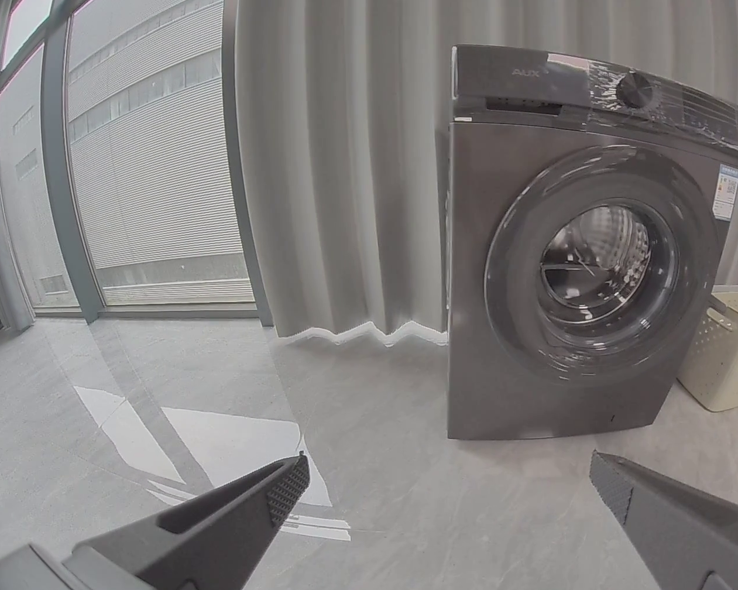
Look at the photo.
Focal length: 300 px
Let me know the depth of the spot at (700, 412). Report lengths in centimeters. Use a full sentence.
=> From where the picture was taken, the spot at (700, 412) is about 53.0 centimeters away.
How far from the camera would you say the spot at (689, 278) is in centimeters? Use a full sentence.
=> Relative to the camera, the spot at (689, 278) sits at a depth of 39.1 centimeters.
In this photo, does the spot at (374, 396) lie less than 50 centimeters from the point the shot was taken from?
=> No
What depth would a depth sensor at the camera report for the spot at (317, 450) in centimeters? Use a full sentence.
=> From the lens, the spot at (317, 450) is about 74.3 centimeters away.
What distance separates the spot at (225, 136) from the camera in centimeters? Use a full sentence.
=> From the look of it, the spot at (225, 136) is 111.7 centimeters from the camera.
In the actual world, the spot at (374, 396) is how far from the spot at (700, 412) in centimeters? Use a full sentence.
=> Measured in 3D, the distance from the spot at (374, 396) to the spot at (700, 412) is 104.8 centimeters.
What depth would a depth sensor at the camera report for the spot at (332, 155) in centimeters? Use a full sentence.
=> The distance from the camera to the spot at (332, 155) is 97.8 centimeters.
